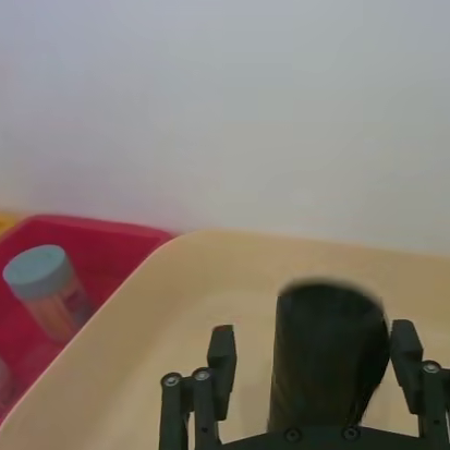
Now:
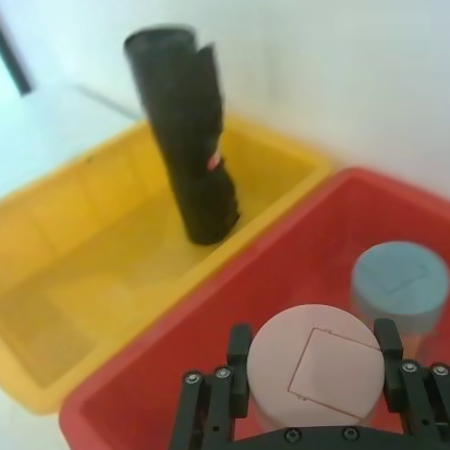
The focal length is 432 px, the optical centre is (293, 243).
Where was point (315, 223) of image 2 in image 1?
[4, 258]
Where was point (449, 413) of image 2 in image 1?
on the gripper
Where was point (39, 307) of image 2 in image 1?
out of view
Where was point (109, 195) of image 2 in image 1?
out of view
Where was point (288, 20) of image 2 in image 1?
out of view
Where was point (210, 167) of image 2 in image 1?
out of view
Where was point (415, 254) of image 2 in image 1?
[44, 252]
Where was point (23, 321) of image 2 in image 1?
out of view
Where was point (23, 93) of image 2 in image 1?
out of view
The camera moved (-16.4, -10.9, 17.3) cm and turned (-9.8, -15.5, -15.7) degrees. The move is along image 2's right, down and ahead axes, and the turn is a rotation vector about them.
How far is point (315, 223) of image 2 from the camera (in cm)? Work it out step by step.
Match in image 1: (4, 258)
Lens distortion: small
Without the rotation = (4, 258) rotated by (9.8, 15.5, 15.7) degrees = (160, 131)
Disparity in x = 160 - 315 = -155 px
Pixels from centre = 160 - 293 = -133 px
Depth = (focal length · move right - pixels from centre · move ahead) / disparity = (432 · (-16.4) - (-133) · 17.3) / (-155) = (-7084.8 - (-2300.9)) / (-155) = -4783.9 / (-155) = 30.9 cm
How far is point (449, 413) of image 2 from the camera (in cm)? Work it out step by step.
Match in image 1: it moves with the camera, so can't triangulate
Depth ≈ 13.0 cm
